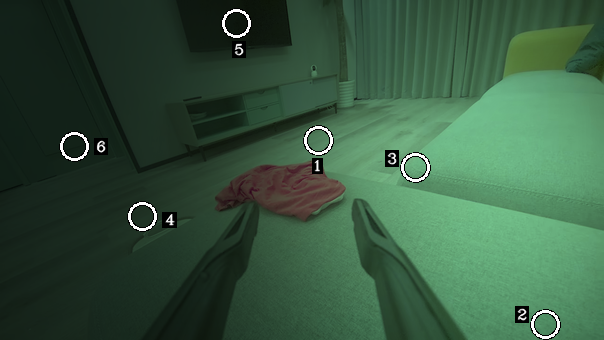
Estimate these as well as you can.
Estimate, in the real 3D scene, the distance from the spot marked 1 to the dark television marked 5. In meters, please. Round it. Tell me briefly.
Straight line: 1.4 metres.

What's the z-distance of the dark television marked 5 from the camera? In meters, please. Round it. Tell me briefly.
The camera is 2.2 metres from the dark television marked 5.

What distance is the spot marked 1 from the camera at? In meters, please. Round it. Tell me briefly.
Depth: 2.2 metres.

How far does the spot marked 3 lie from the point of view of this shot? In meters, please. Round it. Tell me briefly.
The camera is 0.6 metres from the spot marked 3.

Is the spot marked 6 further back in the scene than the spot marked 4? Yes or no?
Yes

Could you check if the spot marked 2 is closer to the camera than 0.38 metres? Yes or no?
Yes

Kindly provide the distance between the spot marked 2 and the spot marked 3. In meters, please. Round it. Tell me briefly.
That's roughly 0.5 metres.

